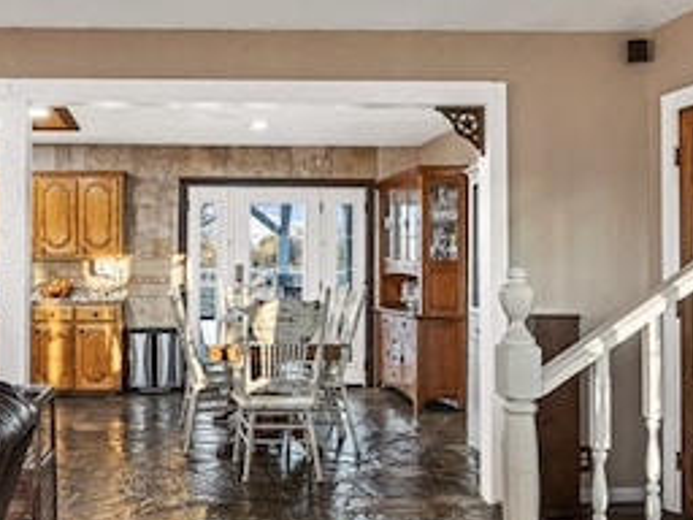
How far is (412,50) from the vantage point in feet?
15.0

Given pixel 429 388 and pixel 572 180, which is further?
pixel 429 388

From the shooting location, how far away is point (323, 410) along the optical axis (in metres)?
5.76

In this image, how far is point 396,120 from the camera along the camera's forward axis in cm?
699

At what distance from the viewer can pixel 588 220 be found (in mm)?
4702

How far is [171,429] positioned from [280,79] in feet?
9.56

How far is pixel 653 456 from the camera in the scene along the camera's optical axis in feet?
7.53

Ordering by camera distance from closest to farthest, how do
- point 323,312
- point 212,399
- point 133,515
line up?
1. point 133,515
2. point 323,312
3. point 212,399

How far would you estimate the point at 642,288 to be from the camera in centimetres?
473

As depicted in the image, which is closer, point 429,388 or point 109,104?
point 109,104

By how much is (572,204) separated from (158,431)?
126 inches

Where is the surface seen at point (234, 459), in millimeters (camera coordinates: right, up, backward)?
(-694, -1208, -5245)

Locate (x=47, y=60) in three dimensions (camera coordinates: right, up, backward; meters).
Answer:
(-1.51, 1.01, -4.25)

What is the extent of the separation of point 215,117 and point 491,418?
11.2 feet

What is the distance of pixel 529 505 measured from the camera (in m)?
2.13

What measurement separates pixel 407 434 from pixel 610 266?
2.16m

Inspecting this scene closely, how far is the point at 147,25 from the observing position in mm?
4271

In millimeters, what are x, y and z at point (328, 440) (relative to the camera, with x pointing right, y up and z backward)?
(-143, -1232, -6013)

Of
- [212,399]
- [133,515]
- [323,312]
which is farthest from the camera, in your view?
[212,399]

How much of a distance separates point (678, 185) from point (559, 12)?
102 cm

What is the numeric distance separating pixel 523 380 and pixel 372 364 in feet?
21.6

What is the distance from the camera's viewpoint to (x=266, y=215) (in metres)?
8.68
